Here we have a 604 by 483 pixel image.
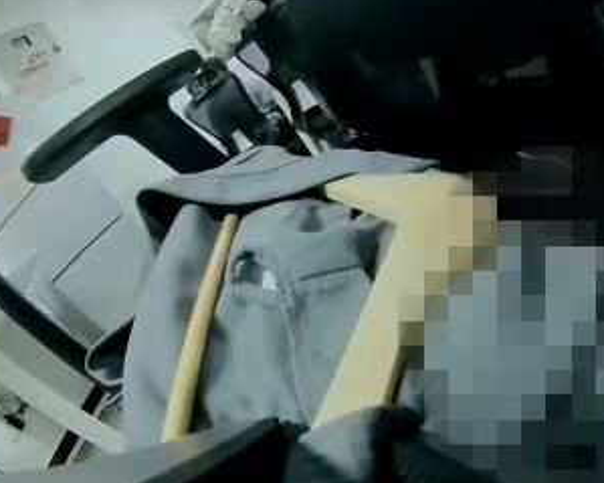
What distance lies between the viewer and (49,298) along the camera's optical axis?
3.660 feet

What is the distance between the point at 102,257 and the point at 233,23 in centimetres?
117.5

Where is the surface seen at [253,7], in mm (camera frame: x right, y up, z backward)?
(-226, 1021, -1190)

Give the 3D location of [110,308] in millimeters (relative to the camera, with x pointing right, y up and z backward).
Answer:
(-894, -286, -1289)

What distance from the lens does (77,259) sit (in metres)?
1.218

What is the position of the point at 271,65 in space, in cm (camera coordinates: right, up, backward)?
(-16.6, 90.4, -149.6)

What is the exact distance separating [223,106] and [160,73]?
74.77 inches

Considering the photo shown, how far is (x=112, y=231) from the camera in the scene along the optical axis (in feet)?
4.529

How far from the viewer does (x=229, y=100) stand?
199.7 cm

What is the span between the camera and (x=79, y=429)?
80.5 centimetres

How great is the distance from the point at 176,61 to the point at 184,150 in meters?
0.104

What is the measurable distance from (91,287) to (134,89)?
4.137ft

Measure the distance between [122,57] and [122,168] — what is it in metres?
0.997

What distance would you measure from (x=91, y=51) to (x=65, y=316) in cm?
184.9

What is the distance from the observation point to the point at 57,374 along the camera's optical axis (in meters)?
1.385

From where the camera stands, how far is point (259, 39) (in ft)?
4.430

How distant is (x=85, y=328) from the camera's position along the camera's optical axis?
1.252m

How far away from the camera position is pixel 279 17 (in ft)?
4.086
